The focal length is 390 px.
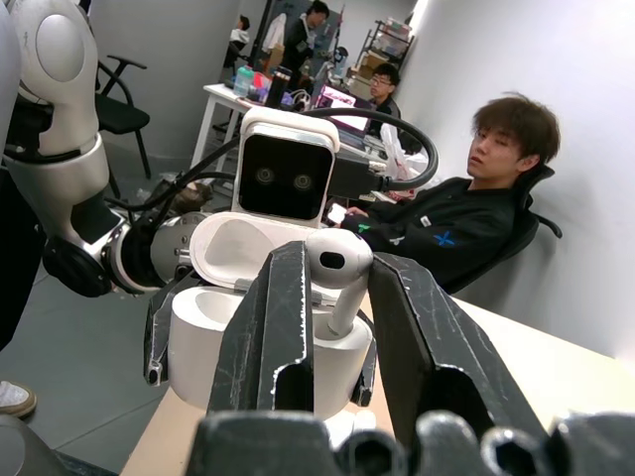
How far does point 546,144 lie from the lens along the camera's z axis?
0.97 metres

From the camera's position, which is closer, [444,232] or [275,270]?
[275,270]

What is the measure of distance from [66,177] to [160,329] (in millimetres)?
205

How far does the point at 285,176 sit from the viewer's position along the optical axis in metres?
0.17

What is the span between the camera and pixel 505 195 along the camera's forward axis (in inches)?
41.58

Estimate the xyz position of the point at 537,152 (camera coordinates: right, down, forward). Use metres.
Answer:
(0.566, -0.212, 0.986)

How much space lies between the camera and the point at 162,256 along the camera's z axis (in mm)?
295

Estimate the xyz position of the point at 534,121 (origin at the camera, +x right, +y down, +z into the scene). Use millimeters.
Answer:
(547, -284, 965)

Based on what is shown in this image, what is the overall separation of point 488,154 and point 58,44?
1010mm

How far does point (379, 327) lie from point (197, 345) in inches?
2.07

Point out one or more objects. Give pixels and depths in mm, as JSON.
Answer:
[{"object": "dark jacket", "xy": [467, 208], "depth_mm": 1067}]

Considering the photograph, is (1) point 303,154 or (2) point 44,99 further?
(2) point 44,99

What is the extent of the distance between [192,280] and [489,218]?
99.9 centimetres

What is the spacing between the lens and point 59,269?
0.32 metres

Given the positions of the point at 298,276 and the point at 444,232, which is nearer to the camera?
the point at 298,276

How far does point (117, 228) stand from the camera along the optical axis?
0.33 metres

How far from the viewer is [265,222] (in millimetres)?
166

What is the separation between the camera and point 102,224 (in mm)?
322
